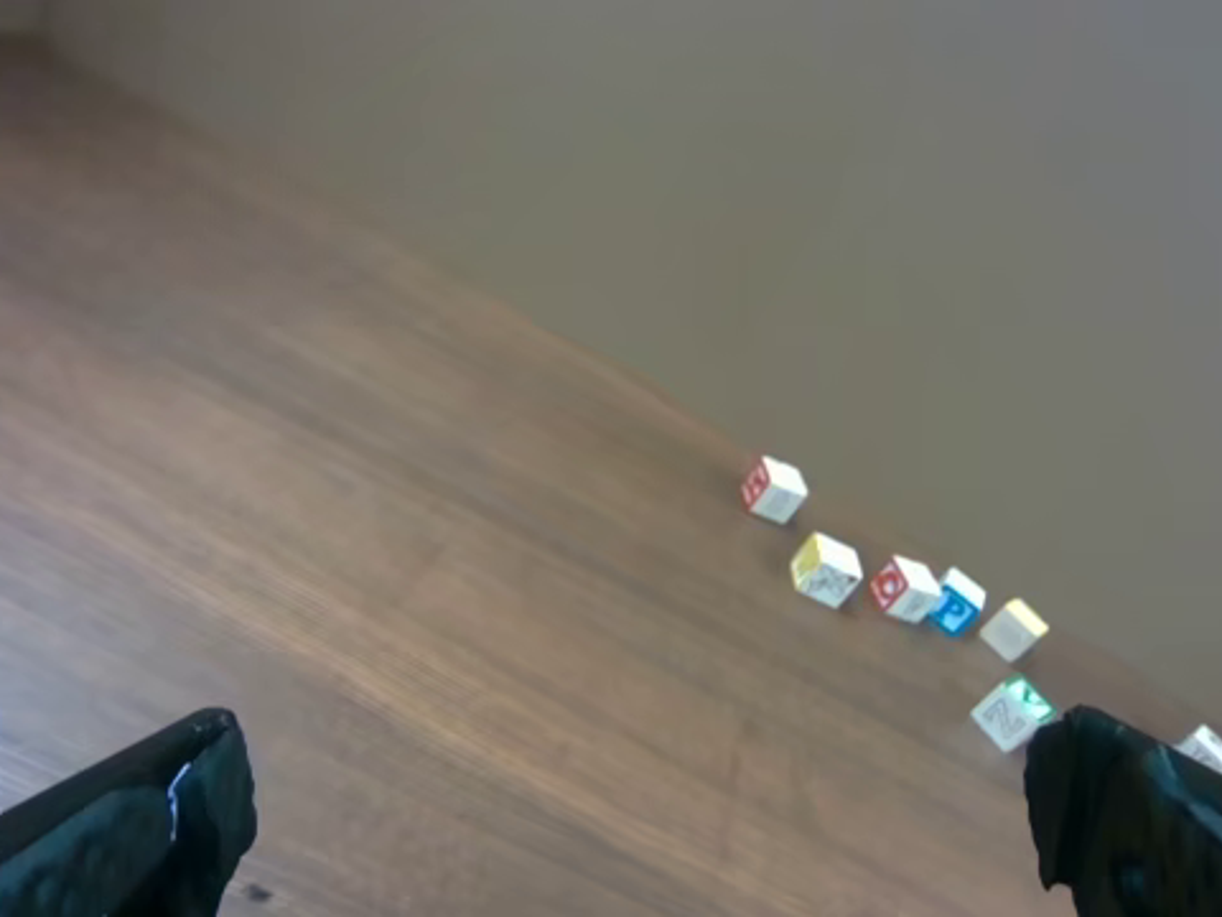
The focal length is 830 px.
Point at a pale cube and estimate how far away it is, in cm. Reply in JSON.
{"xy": [826, 571], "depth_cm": 50.2}
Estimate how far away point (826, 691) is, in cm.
44.0
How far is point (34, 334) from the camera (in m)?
0.357
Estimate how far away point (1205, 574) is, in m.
0.628
